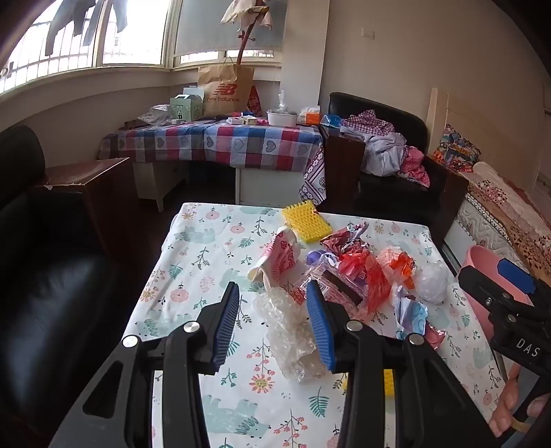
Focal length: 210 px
Camera distance of the surface at (166, 367)? -> 54 mm
Camera distance of the surface at (269, 198)? -> 1137 mm
Camera distance of the surface at (177, 343)? -> 66 mm
Camera distance of the surface at (410, 304)? -> 199 mm
Camera distance of the surface at (145, 179)? -> 1084 mm
Camera distance of the surface at (203, 138)? -> 928 mm
Looking at this photo, what's the depth of the surface at (238, 165)? -> 991 mm
Distance, the surface at (203, 138) to the surface at (177, 343)? -> 1049 mm
